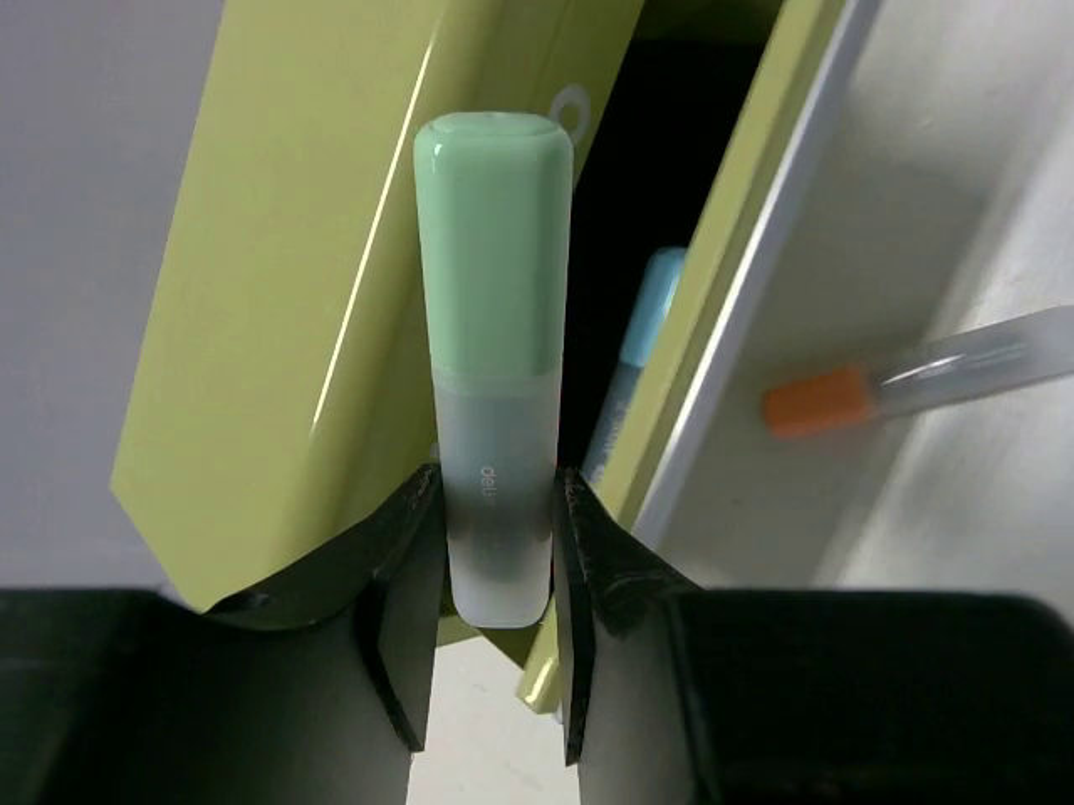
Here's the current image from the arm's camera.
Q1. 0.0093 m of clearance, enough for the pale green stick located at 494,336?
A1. No

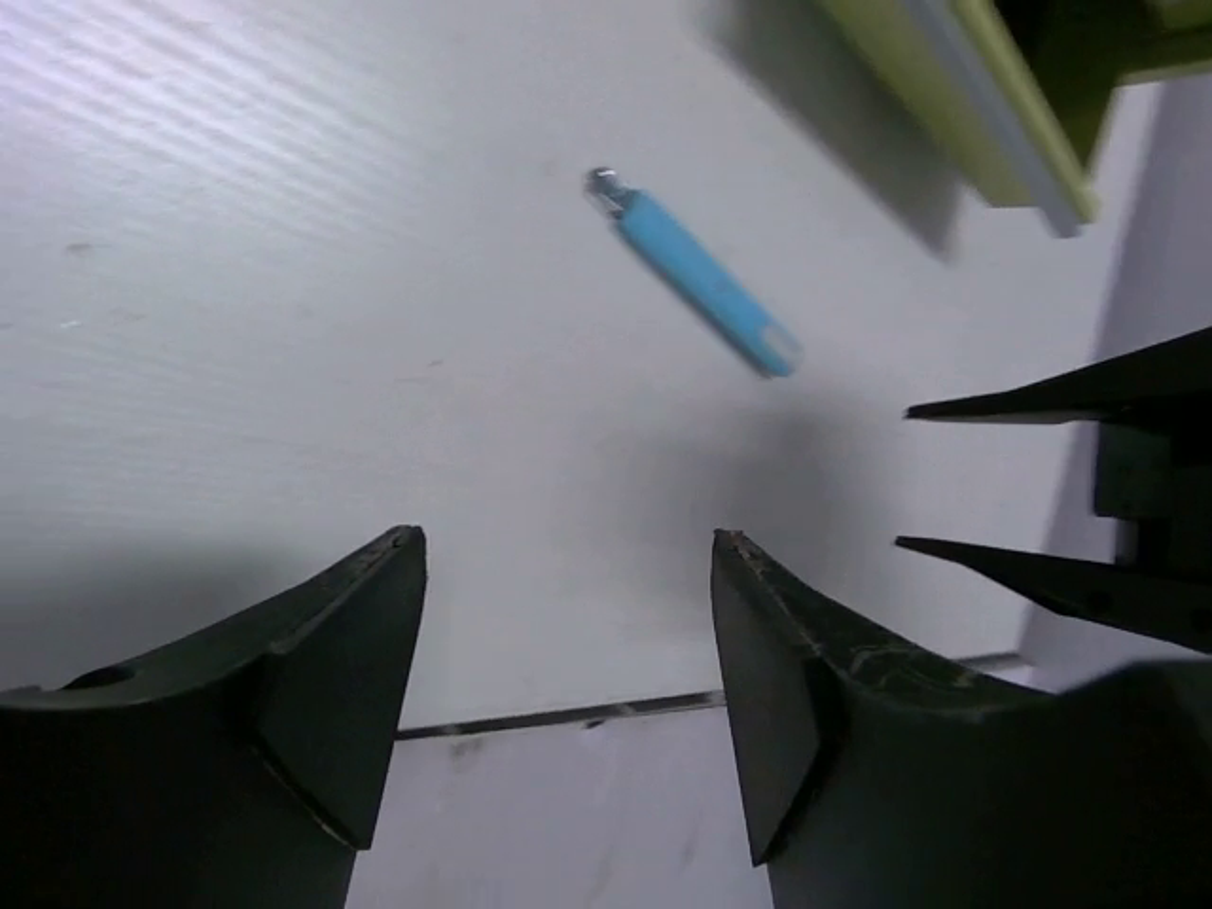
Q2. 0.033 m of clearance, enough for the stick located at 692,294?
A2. Yes

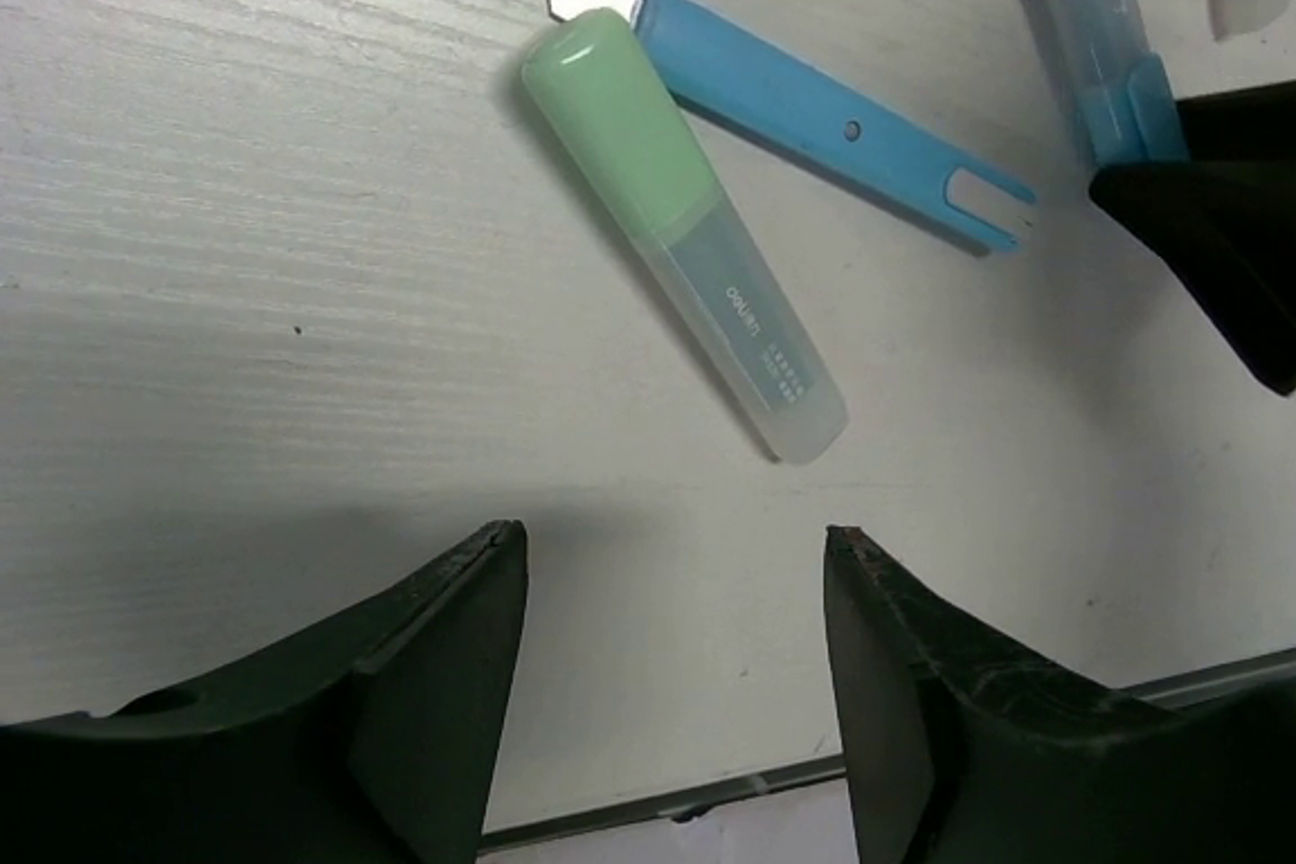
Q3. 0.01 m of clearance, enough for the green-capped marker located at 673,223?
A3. No

